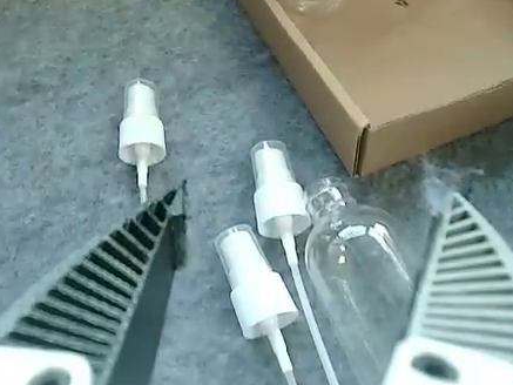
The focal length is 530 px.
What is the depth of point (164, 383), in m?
0.208
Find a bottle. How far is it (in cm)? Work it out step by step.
Location: (357, 268)
Opposite edges: (322, 299), (408, 269)
Size in the image = √((408 − 322)² + (299 − 269)²) = 91 px
True size ≈ 3.7 cm
Distance from the camera = focal length × true size / size in the image = 530 × 3.7 / 91 = 21.5 cm
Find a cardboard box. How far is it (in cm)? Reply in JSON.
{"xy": [477, 46], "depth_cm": 27.8}
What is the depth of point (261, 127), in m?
0.271
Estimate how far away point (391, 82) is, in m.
0.273
